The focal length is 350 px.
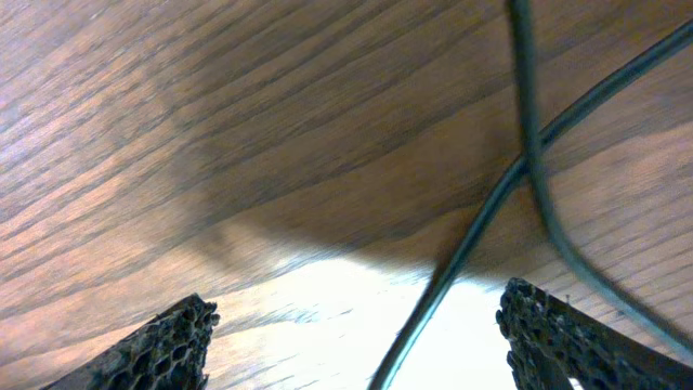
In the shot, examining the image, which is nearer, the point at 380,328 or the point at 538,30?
the point at 538,30

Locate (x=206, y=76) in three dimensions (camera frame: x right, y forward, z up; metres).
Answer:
(-0.044, 0.112, 0.037)

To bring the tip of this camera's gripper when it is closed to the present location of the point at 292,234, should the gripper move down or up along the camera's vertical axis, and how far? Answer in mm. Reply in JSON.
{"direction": "up", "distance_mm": 21}

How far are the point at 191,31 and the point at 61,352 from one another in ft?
0.436

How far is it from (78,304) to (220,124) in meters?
0.091

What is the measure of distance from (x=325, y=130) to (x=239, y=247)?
50mm

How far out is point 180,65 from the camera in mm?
113

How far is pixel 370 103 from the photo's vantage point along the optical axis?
10.7 cm

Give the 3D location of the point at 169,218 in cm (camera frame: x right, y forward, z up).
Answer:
(-6.0, 12.2, -0.9)

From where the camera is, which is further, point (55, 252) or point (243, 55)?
point (55, 252)

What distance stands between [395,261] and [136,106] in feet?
0.328

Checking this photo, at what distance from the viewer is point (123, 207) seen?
0.405 feet

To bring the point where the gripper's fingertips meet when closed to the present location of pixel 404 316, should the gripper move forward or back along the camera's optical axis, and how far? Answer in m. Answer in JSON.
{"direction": "forward", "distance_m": 0.022}

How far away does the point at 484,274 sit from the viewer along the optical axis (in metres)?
0.111

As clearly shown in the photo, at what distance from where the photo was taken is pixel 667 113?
0.097 metres

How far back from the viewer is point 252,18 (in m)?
0.107

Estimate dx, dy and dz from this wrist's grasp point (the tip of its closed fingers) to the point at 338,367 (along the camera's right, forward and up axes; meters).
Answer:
(-0.001, 0.028, -0.027)

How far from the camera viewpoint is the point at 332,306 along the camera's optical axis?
0.119 metres

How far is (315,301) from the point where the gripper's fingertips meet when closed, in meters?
0.027

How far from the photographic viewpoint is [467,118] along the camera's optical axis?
0.104 metres

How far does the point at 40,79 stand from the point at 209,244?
0.265 ft

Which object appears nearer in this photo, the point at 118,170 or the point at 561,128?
the point at 561,128

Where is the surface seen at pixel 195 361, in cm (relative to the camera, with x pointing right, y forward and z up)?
(-3.5, 8.3, -4.0)

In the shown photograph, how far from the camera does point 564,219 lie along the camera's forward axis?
105mm

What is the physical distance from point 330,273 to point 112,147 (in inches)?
3.41
